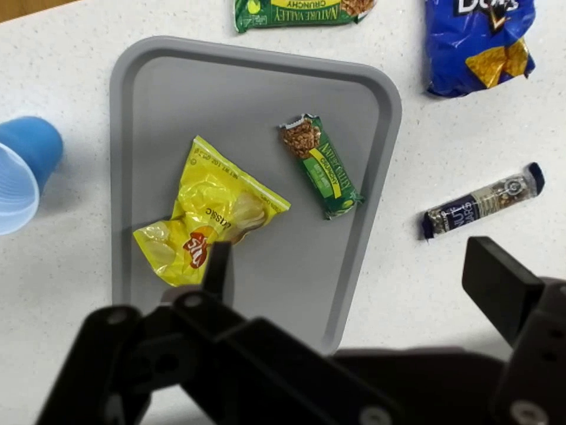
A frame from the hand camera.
1. Is the spot at (131, 222) out past 300 millimeters from the camera?
Yes.
2. Tell me how far into the scene the flat grey plastic tray seen at (240, 88) sits, measured from the camera. (Unit: millimeters)
449 millimeters.
3. From this vantage point, how far off is the spot at (278, 336)? (Unit: millimeters)
92 millimeters.
4. Determine whether the spot at (334, 62) is located at a distance greater than 200 millimeters from the camera.
Yes.
5. Estimate the camera's range to the spot at (537, 54). (Unit: millimeters)
474 millimeters.
